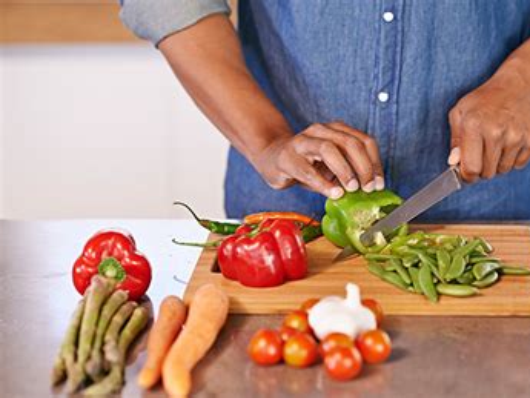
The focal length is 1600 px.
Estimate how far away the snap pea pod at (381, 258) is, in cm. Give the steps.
Endpoints: (364, 257), (398, 258)
Physical size ≈ 3.7 cm
Size in the image = sqrt((398 - 364)^2 + (258 - 257)^2) = 34 px
Depth = focal length * physical size / size in the image = 1600 * 3.7 / 34 = 174.1 cm
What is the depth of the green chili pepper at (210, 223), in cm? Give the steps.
Endpoints: (173, 204), (241, 225)
Physical size ≈ 8.3 cm
Size in the image = sqrt((241 - 173)^2 + (225 - 204)^2) = 71 px
Depth = focal length * physical size / size in the image = 1600 * 8.3 / 71 = 187.0 cm
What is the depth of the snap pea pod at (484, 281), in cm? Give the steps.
Endpoints: (474, 286), (499, 273)
Physical size ≈ 2.9 cm
Size in the image = sqrt((499 - 474)^2 + (286 - 273)^2) = 28 px
Depth = focal length * physical size / size in the image = 1600 * 2.9 / 28 = 165.7 cm
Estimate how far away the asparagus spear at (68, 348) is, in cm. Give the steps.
Endpoints: (84, 299), (53, 386)
Physical size ≈ 8.4 cm
Size in the image = sqrt((84 - 53)^2 + (386 - 299)^2) = 92 px
Depth = focal length * physical size / size in the image = 1600 * 8.4 / 92 = 146.1 cm
